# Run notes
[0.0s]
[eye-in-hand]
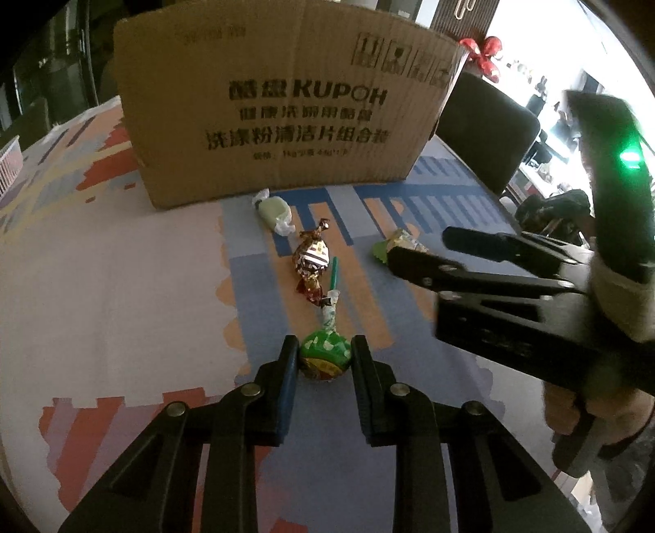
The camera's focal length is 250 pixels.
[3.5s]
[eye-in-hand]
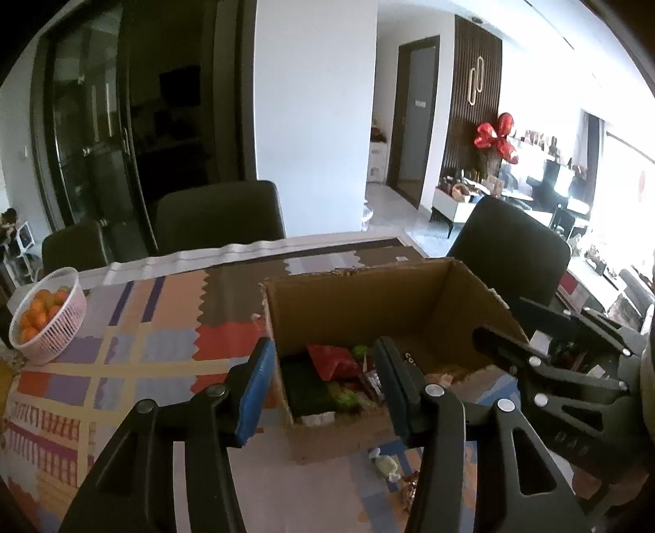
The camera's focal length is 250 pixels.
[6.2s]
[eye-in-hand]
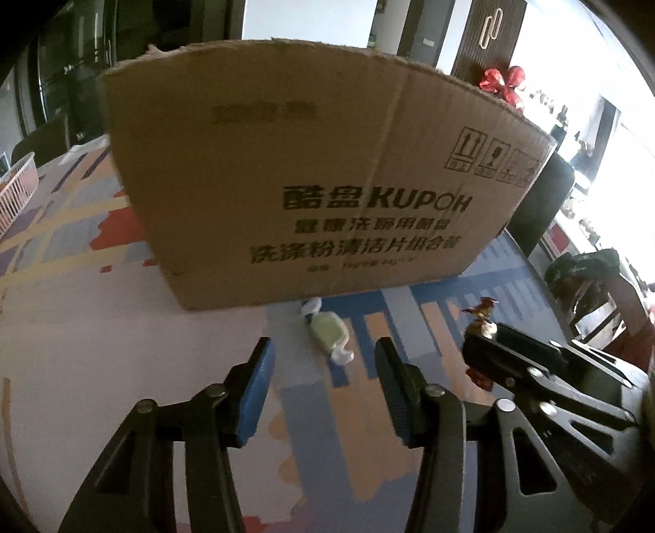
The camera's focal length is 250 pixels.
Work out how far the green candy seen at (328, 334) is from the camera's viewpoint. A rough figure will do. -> Approximately 6 inches.
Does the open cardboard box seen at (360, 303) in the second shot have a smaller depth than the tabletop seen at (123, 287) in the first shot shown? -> No.
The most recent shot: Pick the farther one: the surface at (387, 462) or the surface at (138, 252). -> The surface at (138, 252).
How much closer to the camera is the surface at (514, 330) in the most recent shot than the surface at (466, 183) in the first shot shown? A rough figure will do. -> 6 inches.
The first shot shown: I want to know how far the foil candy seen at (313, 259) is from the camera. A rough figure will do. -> Approximately 6 inches.
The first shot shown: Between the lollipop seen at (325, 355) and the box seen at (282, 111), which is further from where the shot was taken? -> The box.
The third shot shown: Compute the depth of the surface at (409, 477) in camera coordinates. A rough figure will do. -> Approximately 4 inches.
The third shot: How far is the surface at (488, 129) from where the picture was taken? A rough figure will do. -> Approximately 3 inches.
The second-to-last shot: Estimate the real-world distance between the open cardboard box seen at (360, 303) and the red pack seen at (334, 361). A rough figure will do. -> Approximately 3 inches.
